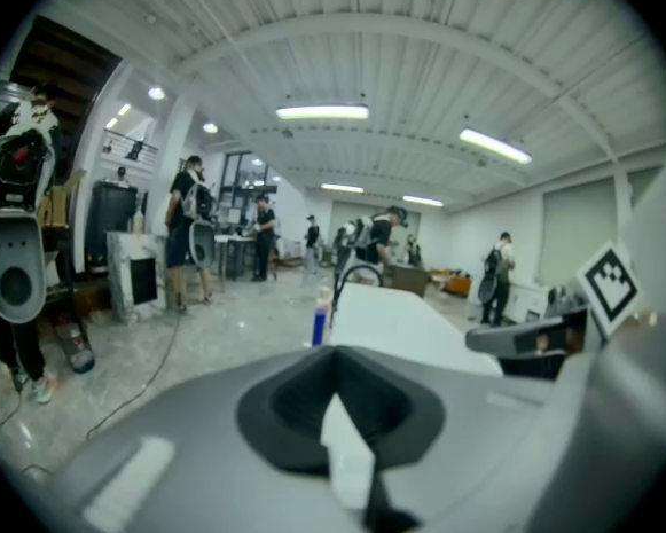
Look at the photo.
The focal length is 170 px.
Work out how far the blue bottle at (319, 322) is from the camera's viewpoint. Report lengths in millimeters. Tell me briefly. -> From the lens, the blue bottle at (319, 322) is about 417 mm away.
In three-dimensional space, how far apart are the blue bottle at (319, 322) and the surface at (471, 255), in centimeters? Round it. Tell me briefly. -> The straight-line distance between the blue bottle at (319, 322) and the surface at (471, 255) is 547 cm.
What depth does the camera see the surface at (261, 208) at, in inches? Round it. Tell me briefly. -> From where the picture was taken, the surface at (261, 208) is about 113 in away.
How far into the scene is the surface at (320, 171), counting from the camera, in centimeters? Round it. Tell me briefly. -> The depth of the surface at (320, 171) is 435 cm.
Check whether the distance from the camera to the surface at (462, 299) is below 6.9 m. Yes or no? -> Yes
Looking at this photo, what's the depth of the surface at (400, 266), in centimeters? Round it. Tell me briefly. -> The surface at (400, 266) has a depth from the camera of 208 cm.
